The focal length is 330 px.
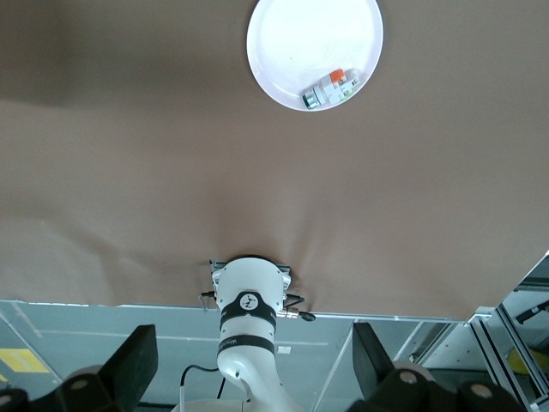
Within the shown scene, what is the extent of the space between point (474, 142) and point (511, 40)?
161mm

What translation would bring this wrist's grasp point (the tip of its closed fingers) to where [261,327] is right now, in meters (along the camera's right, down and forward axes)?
(-0.019, 0.176, 0.487)

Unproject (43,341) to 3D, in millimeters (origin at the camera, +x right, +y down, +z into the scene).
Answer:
(-1801, 1034, 2539)

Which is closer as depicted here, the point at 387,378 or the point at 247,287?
the point at 387,378

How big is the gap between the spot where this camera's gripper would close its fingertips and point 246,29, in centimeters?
41.9

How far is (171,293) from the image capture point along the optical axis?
2.832 feet

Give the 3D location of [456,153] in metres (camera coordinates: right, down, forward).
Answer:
(0.316, -0.095, 0.578)

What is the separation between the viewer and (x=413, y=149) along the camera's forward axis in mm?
574

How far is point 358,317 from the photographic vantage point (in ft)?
3.048

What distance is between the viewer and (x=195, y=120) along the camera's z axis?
0.540 metres

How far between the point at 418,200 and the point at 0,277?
1.002 metres

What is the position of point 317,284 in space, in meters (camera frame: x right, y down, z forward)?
(0.104, 0.193, 0.832)

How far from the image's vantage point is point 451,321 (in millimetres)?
946

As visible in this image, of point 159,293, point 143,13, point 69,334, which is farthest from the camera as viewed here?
point 69,334

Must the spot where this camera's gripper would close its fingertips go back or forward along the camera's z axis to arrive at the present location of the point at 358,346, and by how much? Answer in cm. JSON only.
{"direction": "back", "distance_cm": 2.8}

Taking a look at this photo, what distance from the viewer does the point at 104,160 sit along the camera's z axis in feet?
1.941

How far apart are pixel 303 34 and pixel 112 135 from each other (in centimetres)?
35.1

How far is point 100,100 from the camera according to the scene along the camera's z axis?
519 mm

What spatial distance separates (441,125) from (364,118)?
0.129 metres

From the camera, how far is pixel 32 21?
0.446 m

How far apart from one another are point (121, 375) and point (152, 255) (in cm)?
68.9

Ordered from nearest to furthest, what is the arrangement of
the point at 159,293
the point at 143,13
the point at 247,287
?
the point at 143,13, the point at 247,287, the point at 159,293

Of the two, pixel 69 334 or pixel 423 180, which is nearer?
pixel 423 180

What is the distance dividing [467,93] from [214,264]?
23.82 inches

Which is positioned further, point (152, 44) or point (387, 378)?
point (152, 44)

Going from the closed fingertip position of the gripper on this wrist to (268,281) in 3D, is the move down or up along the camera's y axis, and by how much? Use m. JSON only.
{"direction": "down", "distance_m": 0.105}

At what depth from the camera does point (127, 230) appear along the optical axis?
0.710 metres
